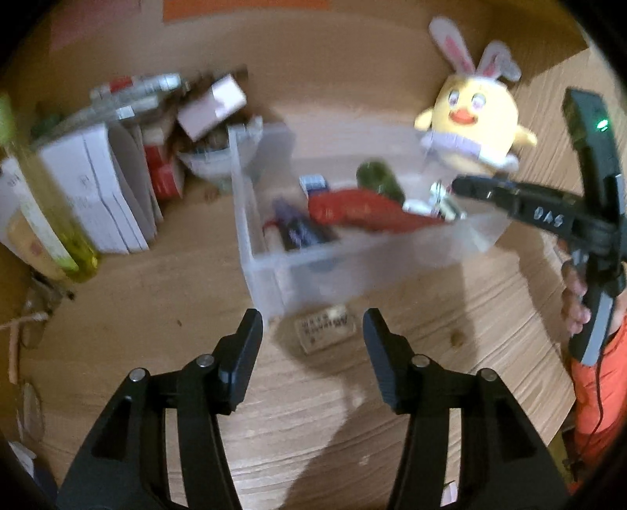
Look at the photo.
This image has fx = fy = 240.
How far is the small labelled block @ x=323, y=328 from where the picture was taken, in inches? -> Approx. 6.7 in
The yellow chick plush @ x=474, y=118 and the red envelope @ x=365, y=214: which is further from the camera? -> The yellow chick plush
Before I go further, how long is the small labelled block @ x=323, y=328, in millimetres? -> Approx. 46 mm
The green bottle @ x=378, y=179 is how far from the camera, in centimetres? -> Approx. 22.4 cm
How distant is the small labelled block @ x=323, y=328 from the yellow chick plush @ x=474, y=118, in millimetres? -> Approx. 343 mm
